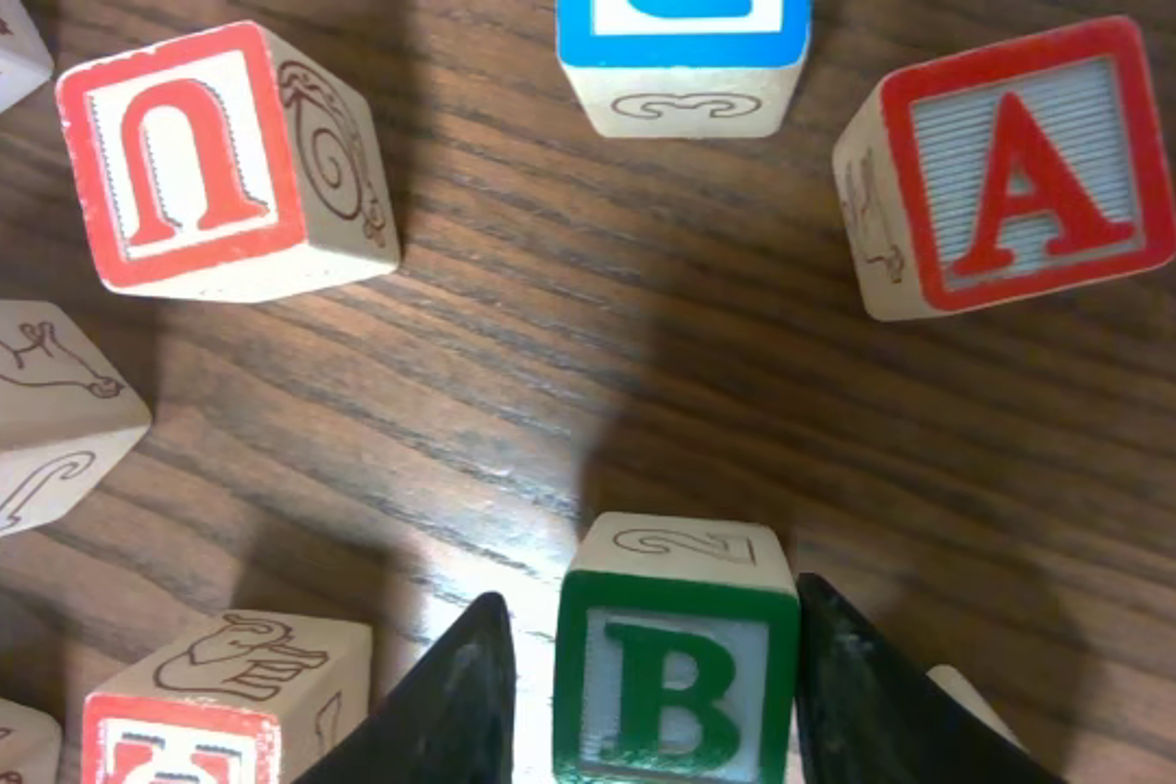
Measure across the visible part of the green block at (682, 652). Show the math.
Real span: about 2.9 cm
Opposite edges: (559, 645), (796, 659)
Span in pixels = sqrt((796 - 559)^2 + (659 - 645)^2) = 237 px
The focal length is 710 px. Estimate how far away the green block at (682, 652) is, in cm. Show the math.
Depth = focal length * real span / span in pixels = 710 * 2.9 / 237 = 8.7 cm
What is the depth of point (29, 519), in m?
0.119
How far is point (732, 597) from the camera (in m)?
0.087
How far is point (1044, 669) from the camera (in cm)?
11.3
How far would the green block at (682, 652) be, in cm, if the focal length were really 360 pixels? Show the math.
Depth = focal length * real span / span in pixels = 360 * 2.9 / 237 = 4.4 cm
